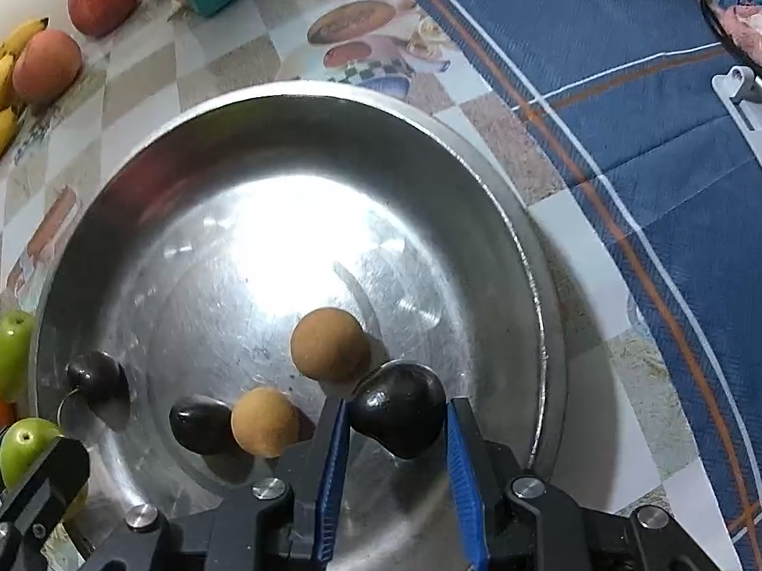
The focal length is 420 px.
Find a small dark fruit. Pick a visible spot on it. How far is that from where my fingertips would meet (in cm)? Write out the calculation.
Where the fingertips would meet: at (395, 418), depth: about 12.9 cm
Small dark fruit: at (398, 407), depth: about 11.5 cm
Ahead = object depth - fingertip depth = 11.5 - 12.9 = -1.4 cm
Right of the fingertips: about 0.1 cm
Down from the fingertips: about -0.7 cm
Total distance = sqrt(ahead^2 + right^2 + down^2) = sqrt((-1.4)^2 + 0.1^2 + (-0.7)^2) = 1.6 cm
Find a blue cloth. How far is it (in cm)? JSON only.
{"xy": [633, 71], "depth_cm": 17.3}
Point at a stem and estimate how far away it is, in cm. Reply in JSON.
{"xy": [65, 399], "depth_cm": 16.0}
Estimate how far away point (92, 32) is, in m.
0.26
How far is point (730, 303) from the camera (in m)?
0.14
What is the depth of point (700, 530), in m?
0.12
